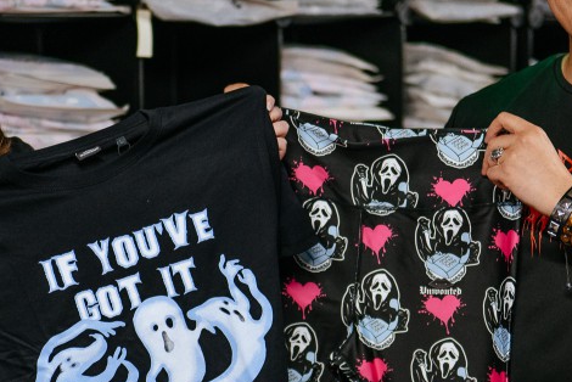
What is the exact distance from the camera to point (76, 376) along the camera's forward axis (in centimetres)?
202

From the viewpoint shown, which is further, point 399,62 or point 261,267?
point 399,62

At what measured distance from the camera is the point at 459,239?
231 centimetres

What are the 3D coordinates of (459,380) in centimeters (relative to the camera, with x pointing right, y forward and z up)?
(31, 228, -34)

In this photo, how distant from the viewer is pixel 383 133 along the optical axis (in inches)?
92.4

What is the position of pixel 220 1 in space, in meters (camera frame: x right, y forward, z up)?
(-0.16, 3.19, 0.47)

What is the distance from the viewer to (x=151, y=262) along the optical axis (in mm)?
2106

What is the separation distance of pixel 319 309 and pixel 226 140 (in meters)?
0.38

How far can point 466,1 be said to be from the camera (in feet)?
12.2

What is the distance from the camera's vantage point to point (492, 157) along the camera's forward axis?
227 centimetres

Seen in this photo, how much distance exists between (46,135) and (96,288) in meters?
1.09

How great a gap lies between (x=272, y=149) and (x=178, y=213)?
0.22 m

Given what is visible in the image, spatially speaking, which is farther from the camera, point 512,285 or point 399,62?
point 399,62

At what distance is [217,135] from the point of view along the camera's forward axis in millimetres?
2196

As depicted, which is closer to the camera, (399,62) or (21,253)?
(21,253)

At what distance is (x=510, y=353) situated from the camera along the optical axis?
2.27 meters

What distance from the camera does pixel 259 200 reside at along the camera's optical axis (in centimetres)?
221

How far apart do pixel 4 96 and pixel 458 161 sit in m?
1.22

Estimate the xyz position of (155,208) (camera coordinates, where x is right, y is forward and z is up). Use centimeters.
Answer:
(-22, 212, -3)

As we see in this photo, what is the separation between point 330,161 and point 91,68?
108 cm

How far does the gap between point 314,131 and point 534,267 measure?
46 cm
